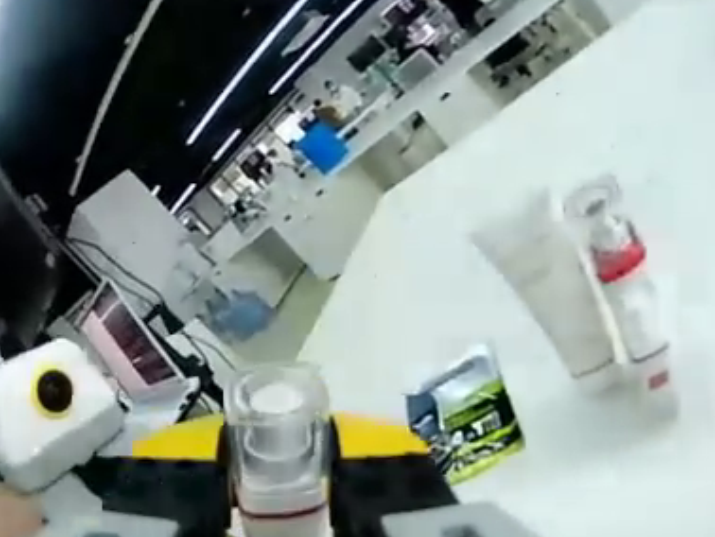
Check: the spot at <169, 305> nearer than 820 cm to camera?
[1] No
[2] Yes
2
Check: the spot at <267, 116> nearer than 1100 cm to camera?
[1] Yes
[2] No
1
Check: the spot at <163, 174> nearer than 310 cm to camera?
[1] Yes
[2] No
2
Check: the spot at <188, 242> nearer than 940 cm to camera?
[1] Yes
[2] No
1
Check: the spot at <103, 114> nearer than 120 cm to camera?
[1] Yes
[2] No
2
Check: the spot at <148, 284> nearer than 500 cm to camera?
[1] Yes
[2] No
1
